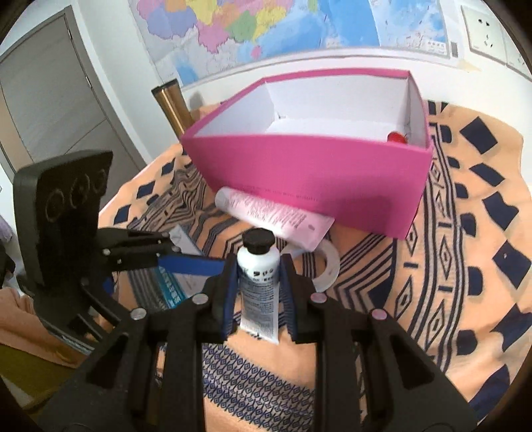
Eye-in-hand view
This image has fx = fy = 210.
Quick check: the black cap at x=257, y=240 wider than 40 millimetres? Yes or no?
no

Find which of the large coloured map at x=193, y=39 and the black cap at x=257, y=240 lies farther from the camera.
the large coloured map

